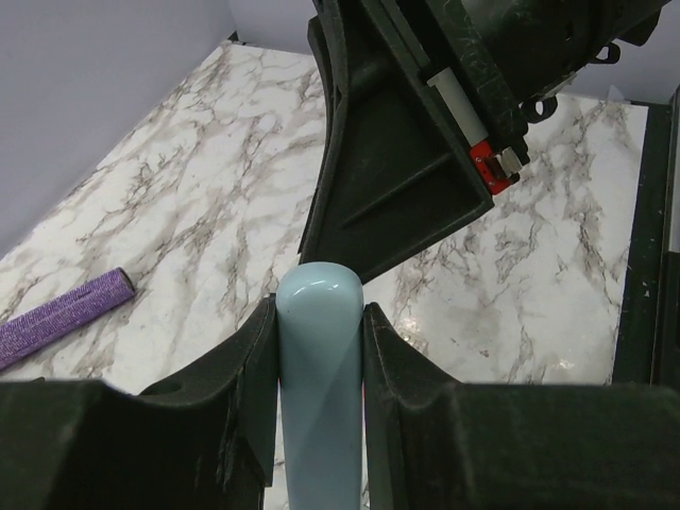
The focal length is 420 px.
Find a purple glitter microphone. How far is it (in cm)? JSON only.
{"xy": [27, 334], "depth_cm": 42.7}
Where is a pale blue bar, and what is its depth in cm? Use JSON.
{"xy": [320, 296], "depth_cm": 12.5}
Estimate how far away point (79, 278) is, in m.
0.503
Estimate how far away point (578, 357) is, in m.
0.382
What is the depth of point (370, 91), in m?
0.144
